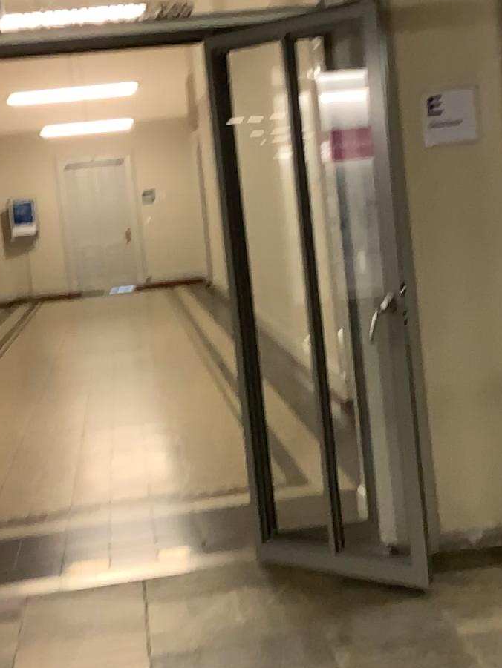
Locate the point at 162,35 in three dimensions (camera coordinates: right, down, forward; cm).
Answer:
(-34, -114, 452)

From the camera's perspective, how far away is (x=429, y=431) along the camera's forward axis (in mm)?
4677

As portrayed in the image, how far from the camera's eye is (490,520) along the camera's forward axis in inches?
188

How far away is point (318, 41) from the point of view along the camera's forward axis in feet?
14.1

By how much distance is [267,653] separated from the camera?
12.7 feet

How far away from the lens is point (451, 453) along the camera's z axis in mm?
4701

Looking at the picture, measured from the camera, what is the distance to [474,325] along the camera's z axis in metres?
4.64

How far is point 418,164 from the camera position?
15.3ft

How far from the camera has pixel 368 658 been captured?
3.76 metres

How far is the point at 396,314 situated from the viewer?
14.6 feet
